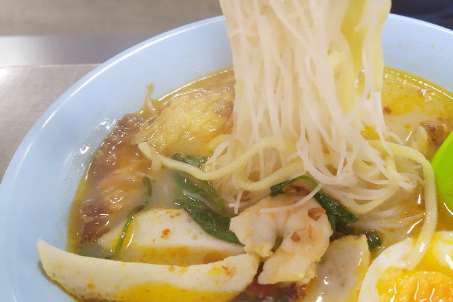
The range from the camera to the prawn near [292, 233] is 20.8 cm.
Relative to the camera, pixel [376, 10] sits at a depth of 18.8 cm.
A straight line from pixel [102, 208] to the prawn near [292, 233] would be 7.6 cm long.
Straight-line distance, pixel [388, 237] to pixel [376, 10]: 8.4 cm.
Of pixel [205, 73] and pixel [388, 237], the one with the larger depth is pixel [205, 73].
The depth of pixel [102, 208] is 22.8 cm.
